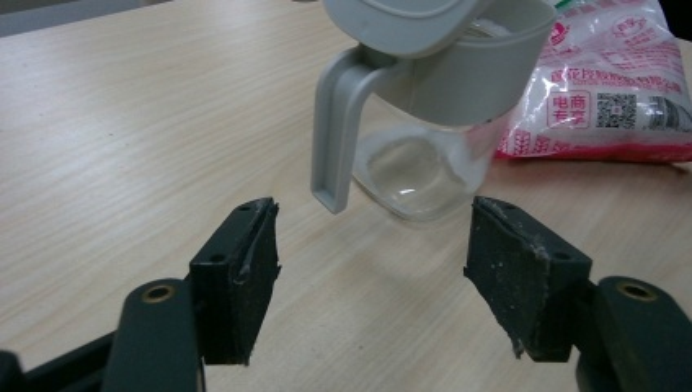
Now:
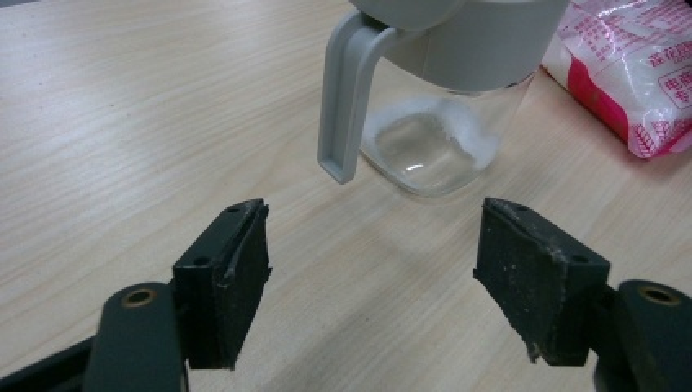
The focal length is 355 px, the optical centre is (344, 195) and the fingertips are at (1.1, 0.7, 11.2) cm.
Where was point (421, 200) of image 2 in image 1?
[413, 225]
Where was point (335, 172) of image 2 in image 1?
[327, 202]
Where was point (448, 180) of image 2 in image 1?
[438, 205]
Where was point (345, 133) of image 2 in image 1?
[336, 164]
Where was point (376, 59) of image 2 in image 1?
[365, 97]
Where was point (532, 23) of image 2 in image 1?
[511, 63]
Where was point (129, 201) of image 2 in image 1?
[128, 233]
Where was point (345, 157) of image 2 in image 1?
[336, 187]
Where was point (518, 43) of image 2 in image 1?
[496, 82]
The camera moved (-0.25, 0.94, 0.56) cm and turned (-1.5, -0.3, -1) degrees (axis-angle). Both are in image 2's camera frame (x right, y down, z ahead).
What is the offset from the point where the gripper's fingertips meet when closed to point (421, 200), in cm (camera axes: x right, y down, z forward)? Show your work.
Same point in image 1: (413, 225)
Lens distortion: small
Corrected for the turn = (413, 225) rotated by (1.5, 0.3, 1) degrees = (414, 217)
Disparity in y = 217 - 200 = 17 px
Pixels from centre = 217 - 195 = 22 px
Depth = (focal length * move down - pixels from centre * move ahead) / disparity = (355 * 0.94 - 22 * 0.56) / 17 = (333.7 - 12.32) / 17 = 321.38 / 17 = 18.9 cm
Right of the camera = (x - centre x) * depth / focal length = (421 - 344) * 18.9 / 355 = 4.1 cm
Down from the camera = (y - centre y) * depth / focal length = (200 - 195) * 18.9 / 355 = 0.3 cm
Offset = (right, down, depth) - fingertips = (4.1, 0.3, 18.9) - (1.1, 0.7, 11.2) = (3.0, -0.4, 7.7) cm
Between the fingers? no
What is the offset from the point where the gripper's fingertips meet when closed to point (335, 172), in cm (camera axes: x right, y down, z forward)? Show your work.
Same point in image 1: (327, 202)
Lens distortion: small
Corrected for the turn = (327, 202) rotated by (1.5, 0.3, 1) degrees = (329, 192)
Disparity in y = 192 - 172 = 20 px
Pixels from centre = 192 - 195 = -3 px
Depth = (focal length * move down - pixels from centre * move ahead) / disparity = (355 * 0.94 - (-3) * 0.56) / 20 = (333.7 - (-1.68)) / 20 = 335.38 / 20 = 16.8 cm
Right of the camera = (x - centre x) * depth / focal length = (335 - 344) * 16.8 / 355 = -0.4 cm
Down from the camera = (y - centre y) * depth / focal length = (172 - 195) * 16.8 / 355 = -1.1 cm
Offset = (right, down, depth) - fingertips = (-0.4, -1.1, 16.8) - (1.1, 0.7, 11.2) = (-1.5, -1.8, 5.6) cm
Between the fingers? no
